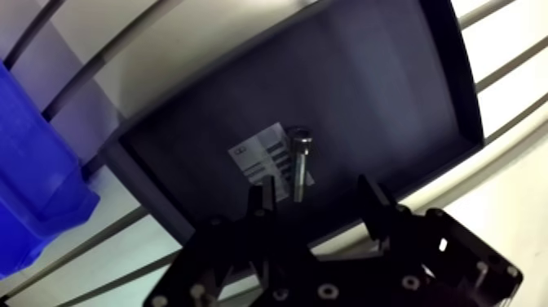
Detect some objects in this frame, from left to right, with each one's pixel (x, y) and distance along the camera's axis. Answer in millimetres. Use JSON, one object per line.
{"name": "blue plastic bin", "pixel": [44, 194], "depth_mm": 152}
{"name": "silver metal bolt", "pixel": [301, 139], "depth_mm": 177}
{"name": "black plastic tray", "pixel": [384, 91], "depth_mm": 176}

